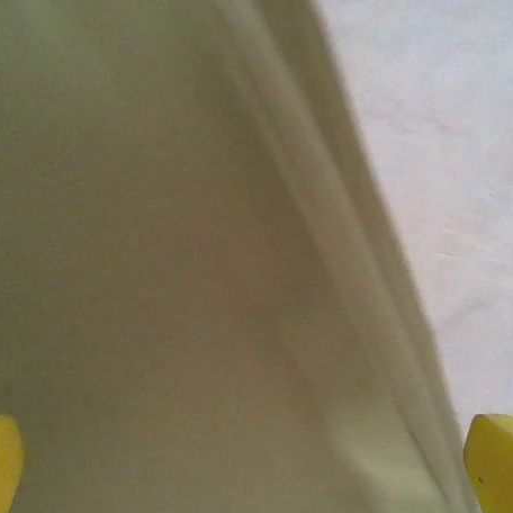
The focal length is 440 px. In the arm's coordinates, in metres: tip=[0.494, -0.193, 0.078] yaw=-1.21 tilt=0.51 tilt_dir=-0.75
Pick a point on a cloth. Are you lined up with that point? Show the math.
Cloth: at (147, 263)
Spot straight below the gripper: (166, 349)
Offset right in the picture ≈ -0.004 m
Offset up in the picture ≈ 0.028 m
Picture right, in the arm's axes = (cos(yaw), sin(yaw)) = (cos(-1.21), sin(-1.21)) = (0.353, -0.936)
Picture up, in the arm's axes = (-sin(yaw), cos(yaw)) = (0.936, 0.353)
Move = offset right * picture right + offset up * picture up = -0.004 * (0.353, -0.936) + 0.028 * (0.936, 0.353) = (0.025, 0.014) m
Target = tip + move = (0.494, -0.193) + (0.025, 0.014) = (0.519, -0.179) m
Distance to move = sqrt(0.025^2 + 0.014^2) = 0.029 m
Lined up (within 0.02 m)? 0.029 >= 0.02, so no
